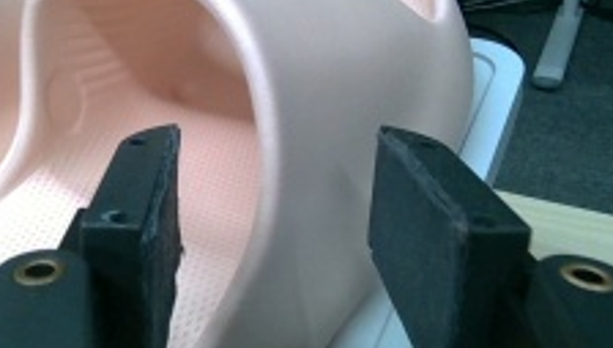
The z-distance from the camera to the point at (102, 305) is 7.0 cm.
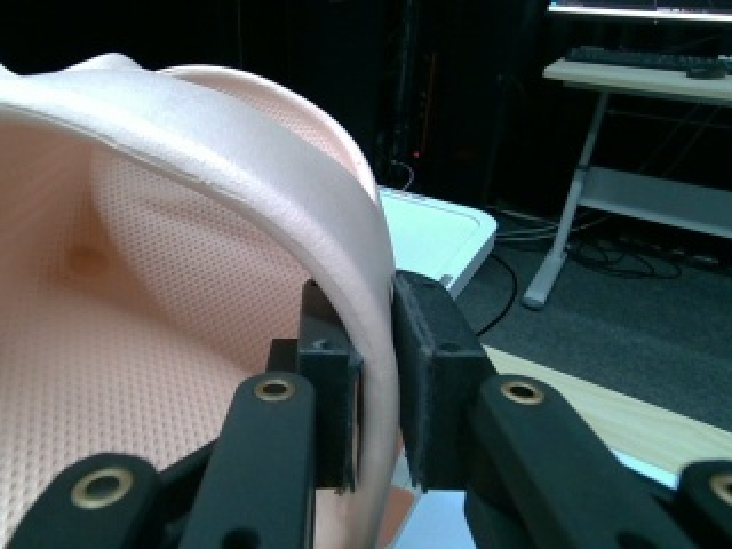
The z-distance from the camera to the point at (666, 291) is 187.4 cm.
